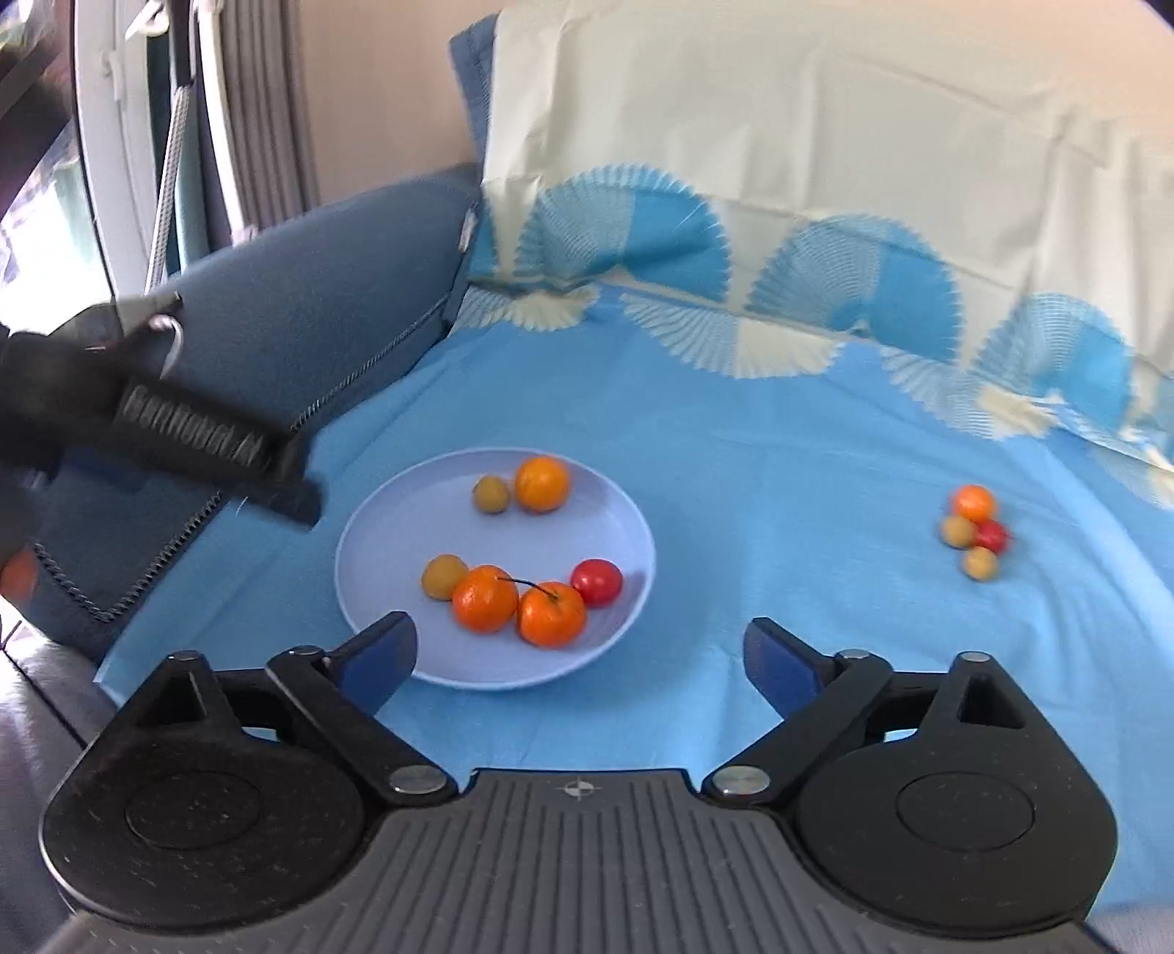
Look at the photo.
* **the orange fruit at [544, 478] grip opening:** 1.5 inches
* **distance from the small yellow-brown fruit at [446, 571] to the red tomato at [596, 581]:** 3.4 inches
* **farther target (the orange fruit at [544, 478], the small yellow-brown fruit at [446, 571]):** The orange fruit
* **farther from lens, the red tomato at [596, 581] or the blue cloth at [792, 501]:** The blue cloth
* **the orange fruit at [544, 478] to the blue cloth at [792, 501] dist:** 7.4 inches
